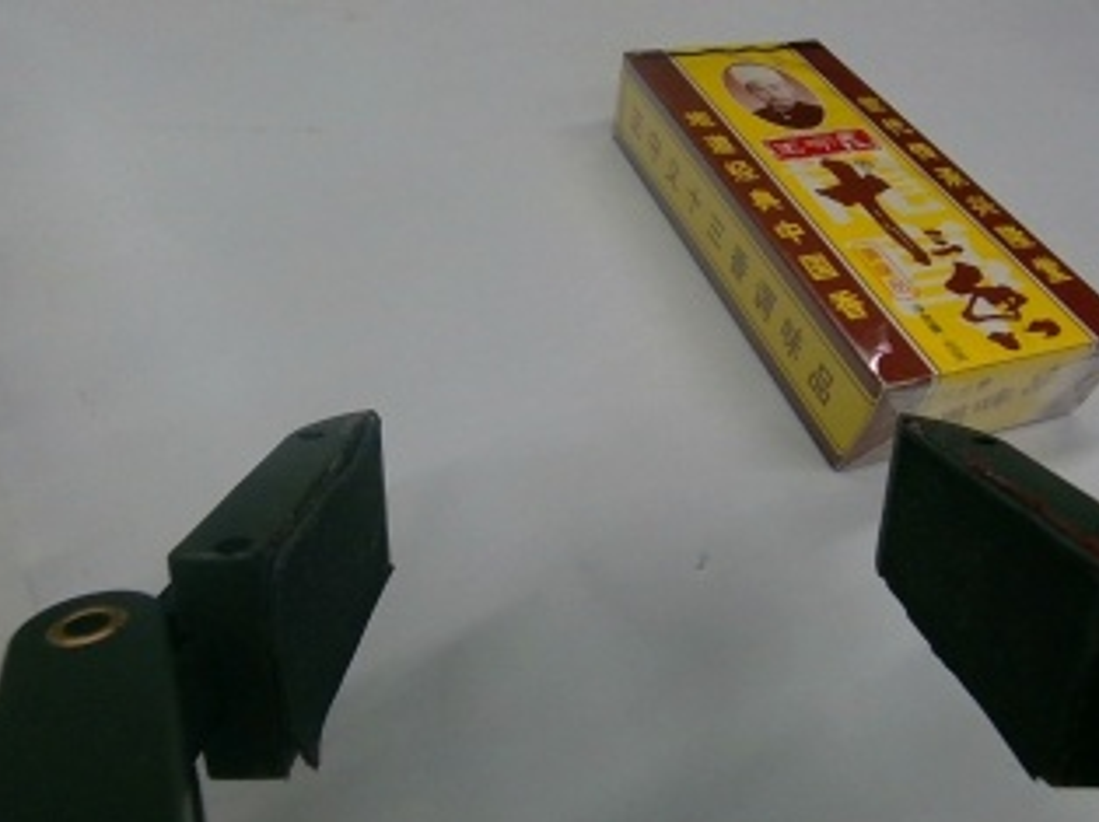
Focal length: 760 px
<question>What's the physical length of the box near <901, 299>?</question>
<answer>12.2cm</answer>
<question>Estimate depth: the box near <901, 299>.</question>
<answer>13.9cm</answer>
